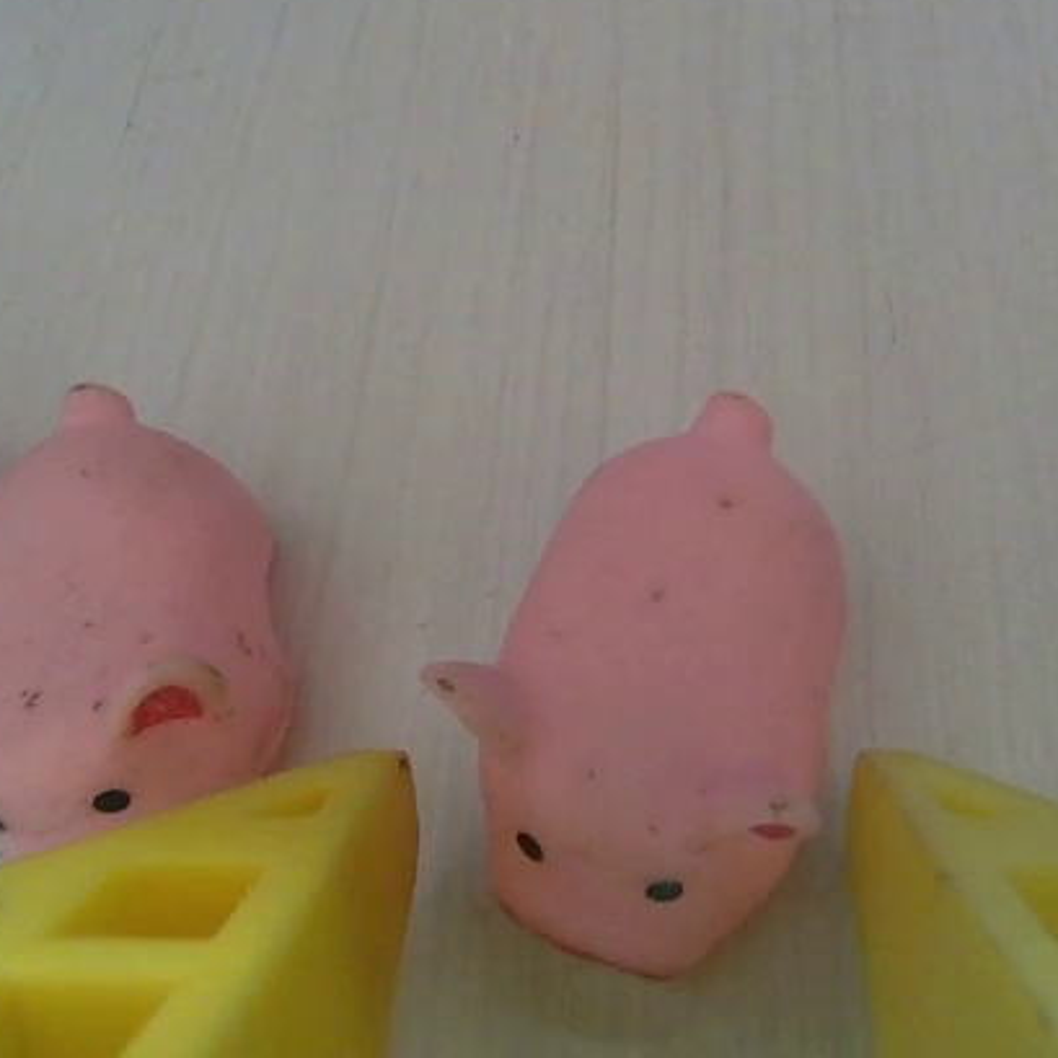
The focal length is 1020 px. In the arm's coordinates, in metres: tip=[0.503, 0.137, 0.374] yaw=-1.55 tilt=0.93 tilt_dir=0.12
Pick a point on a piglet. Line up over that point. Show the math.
Piglet: at (650, 715)
Spot straight below the gripper: (633, 800)
Gap right in the image ~ 0.004 m
Gap up in the image ~ 0.004 m
Image right, in the arm's axes = (cos(yaw), sin(yaw)) = (cos(-1.55), sin(-1.55)) = (0.021, -1.000)
Image up, in the arm's axes = (-sin(yaw), cos(yaw)) = (1.000, 0.021)
Move = gap right * image right + gap up * image up = 0.004 * (0.021, -1.000) + 0.004 * (1.000, 0.021) = (0.004, -0.004) m
Goal = tip + move = (0.503, 0.137) + (0.004, -0.004) = (0.507, 0.133) m
Length of the move = sqrt(0.004**2 + (-0.004)**2) = 0.006 m
Lined up already (within 0.02 m)? 0.006 < 0.02, so yes
